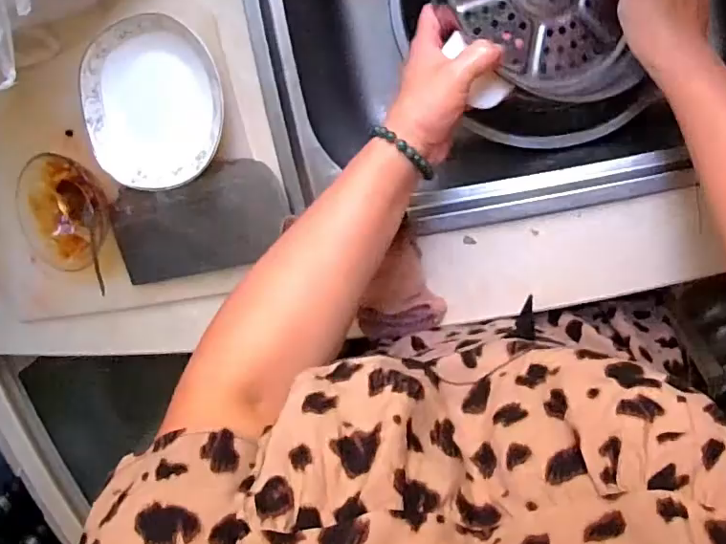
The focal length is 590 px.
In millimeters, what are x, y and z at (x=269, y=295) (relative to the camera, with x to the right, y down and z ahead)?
(-61, 16, 381)

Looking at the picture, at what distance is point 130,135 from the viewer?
1.744ft

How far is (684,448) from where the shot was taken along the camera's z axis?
0.725 ft

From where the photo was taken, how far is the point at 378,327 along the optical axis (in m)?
0.568

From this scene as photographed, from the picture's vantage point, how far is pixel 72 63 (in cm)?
55.2

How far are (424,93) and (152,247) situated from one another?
35.7cm

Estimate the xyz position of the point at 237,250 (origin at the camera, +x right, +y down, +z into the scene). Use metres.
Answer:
(-0.123, -0.018, 0.572)

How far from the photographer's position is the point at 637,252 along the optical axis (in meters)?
0.499

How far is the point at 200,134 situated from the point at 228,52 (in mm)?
79

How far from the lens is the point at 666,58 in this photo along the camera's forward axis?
37.3cm

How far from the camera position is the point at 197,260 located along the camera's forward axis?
0.591m

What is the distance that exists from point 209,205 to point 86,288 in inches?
8.47

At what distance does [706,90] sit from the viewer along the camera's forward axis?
348 millimetres

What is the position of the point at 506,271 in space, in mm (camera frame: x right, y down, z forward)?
(131, 1, 531)

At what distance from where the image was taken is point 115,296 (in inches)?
24.99
